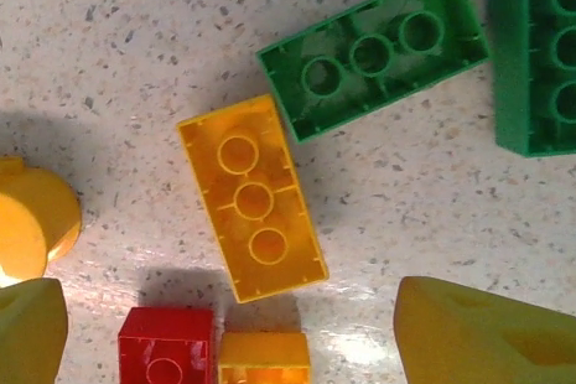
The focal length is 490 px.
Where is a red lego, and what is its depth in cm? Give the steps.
Location: (164, 341)
Edges: (119, 361), (211, 361)
Size in the image = 211 - 119 = 92 px
True size ≈ 3.2 cm
Distance = focal length × true size / size in the image = 490 × 3.2 / 92 = 17.0 cm
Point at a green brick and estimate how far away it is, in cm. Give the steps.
Location: (406, 40)
Edges: (276, 98), (473, 8)
Size in the image = √((473 - 276)² + (98 - 8)²) = 217 px
True size ≈ 6.4 cm
Distance = focal length × true size / size in the image = 490 × 6.4 / 217 = 14.5 cm
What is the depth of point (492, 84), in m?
0.166
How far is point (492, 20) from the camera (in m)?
0.160
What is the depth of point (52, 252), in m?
0.160
